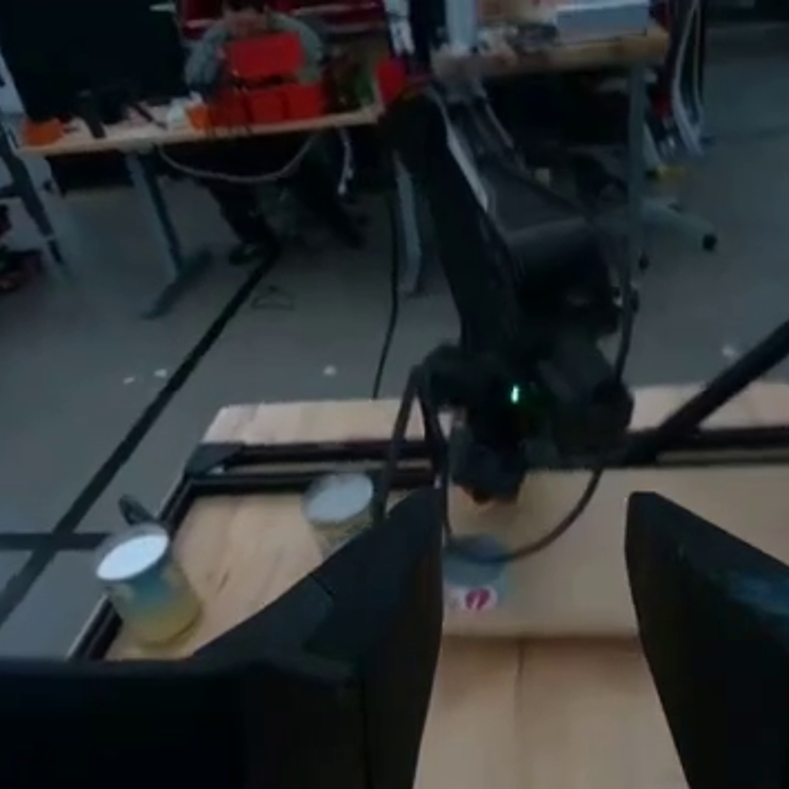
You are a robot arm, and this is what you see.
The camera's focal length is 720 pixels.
The z-distance from the camera to the can near (138, 574) is 62.0 centimeters.
At its longest, the can near (138, 574) measures roughly 10.9 centimeters.
